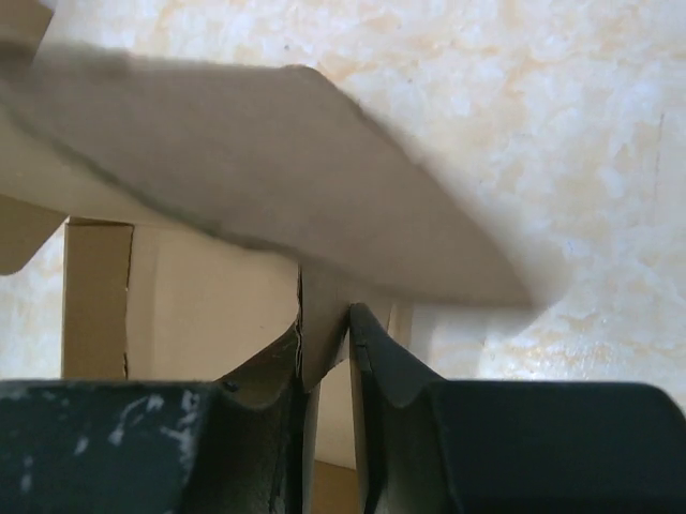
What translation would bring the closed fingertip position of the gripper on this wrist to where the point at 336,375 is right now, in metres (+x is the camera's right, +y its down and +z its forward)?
(-0.002, 0.074, 0.194)

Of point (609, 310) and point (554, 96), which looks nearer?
point (609, 310)

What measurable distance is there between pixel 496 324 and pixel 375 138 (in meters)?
0.179

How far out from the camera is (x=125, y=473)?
29mm

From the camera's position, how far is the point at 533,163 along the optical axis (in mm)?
326

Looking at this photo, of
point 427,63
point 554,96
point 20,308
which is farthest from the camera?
point 20,308

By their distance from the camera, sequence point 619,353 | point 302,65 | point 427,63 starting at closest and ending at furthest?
1. point 619,353
2. point 427,63
3. point 302,65

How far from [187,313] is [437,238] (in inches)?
8.85

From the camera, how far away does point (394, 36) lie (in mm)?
363

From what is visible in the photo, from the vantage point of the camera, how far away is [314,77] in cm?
37.7

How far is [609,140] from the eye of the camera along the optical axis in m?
0.314

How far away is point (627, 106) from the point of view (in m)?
0.313

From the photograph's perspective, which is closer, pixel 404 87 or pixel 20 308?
pixel 404 87

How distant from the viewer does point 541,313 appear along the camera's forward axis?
12.34 inches

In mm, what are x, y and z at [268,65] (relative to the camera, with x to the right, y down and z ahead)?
(-70, -182, 390)

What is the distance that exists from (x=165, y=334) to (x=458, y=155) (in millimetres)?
295

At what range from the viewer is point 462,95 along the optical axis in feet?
1.129

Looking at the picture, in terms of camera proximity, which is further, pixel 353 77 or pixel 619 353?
pixel 353 77

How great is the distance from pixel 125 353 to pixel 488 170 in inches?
13.84

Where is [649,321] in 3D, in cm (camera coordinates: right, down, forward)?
(21.8, 4.4, 29.6)

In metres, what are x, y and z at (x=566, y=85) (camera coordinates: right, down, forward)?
(0.175, -0.137, 0.325)

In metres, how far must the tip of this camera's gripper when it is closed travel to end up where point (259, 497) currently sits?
0.100

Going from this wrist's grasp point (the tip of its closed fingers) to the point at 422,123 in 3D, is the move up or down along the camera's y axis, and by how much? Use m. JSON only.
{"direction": "up", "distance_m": 0.134}

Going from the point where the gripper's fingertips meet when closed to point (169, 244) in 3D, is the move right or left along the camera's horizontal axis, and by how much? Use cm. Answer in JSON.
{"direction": "left", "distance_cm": 15.0}

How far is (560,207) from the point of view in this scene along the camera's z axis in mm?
318

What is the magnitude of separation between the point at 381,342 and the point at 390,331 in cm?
23.5

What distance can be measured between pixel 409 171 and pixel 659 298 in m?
0.204
